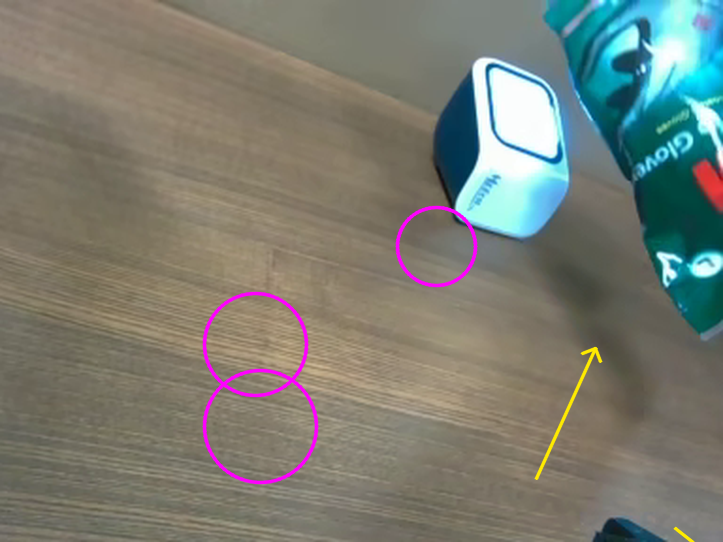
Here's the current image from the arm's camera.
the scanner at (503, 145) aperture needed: 4.0 inches
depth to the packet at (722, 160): 12.7 inches
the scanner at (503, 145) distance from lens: 18.3 inches
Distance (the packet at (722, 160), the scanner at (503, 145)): 6.5 inches
